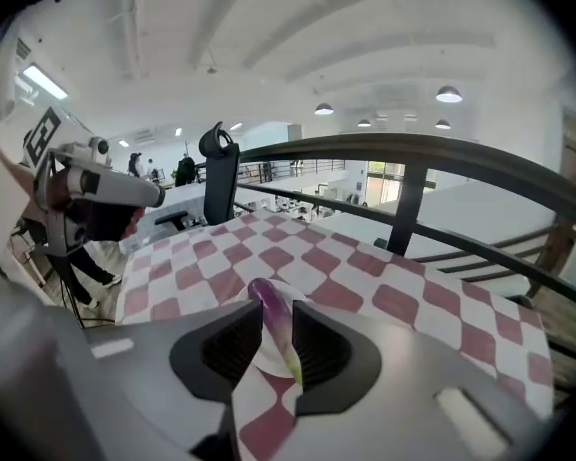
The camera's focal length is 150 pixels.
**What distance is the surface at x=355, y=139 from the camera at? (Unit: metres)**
~0.38 metres

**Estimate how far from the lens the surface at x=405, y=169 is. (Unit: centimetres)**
~33 centimetres

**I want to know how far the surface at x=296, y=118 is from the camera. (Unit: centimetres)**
~449 centimetres

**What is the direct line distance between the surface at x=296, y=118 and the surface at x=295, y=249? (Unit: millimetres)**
~5635 millimetres

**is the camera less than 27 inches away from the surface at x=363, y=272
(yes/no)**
yes

